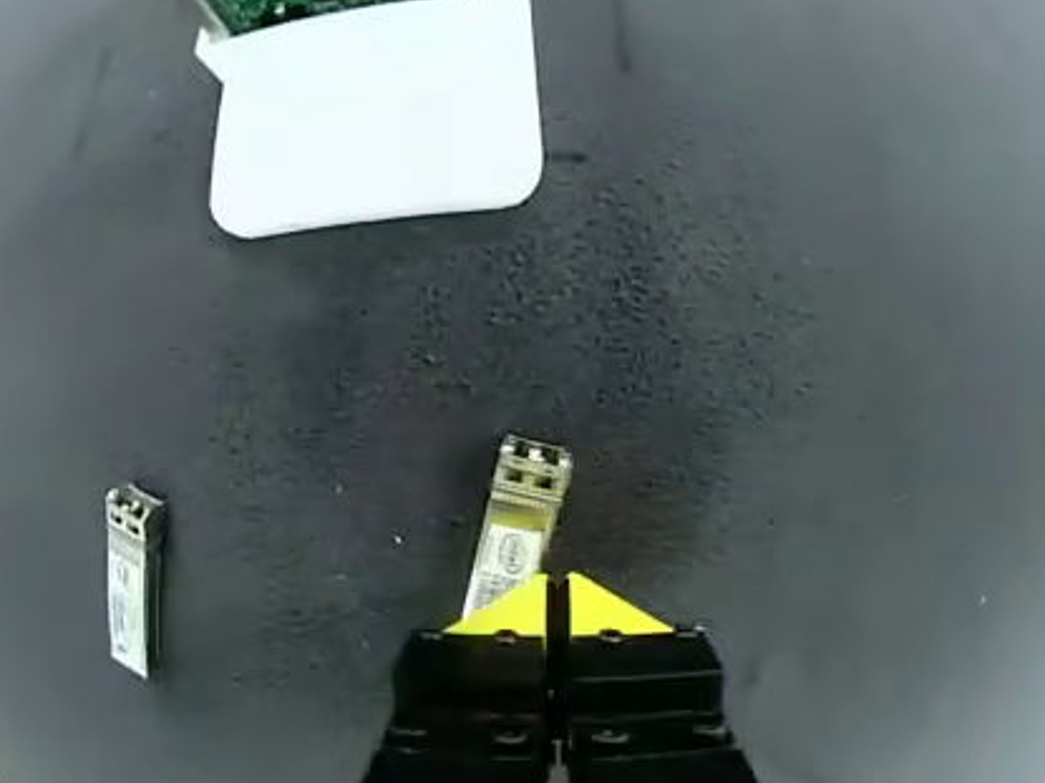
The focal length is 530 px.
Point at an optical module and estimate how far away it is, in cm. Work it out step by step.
Location: (522, 507)
Edge pixels: (482, 526), (549, 541)
Size in the image = sqrt((549 - 482)^2 + (541 - 526)^2) = 69 px
Physical size ≈ 1.5 cm
Depth = focal length * physical size / size in the image = 530 * 1.5 / 69 = 11.5 cm
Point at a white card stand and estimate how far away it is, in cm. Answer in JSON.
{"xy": [378, 142], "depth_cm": 10.8}
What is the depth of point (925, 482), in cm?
12.6
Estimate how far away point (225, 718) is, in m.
0.107
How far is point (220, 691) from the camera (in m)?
0.107
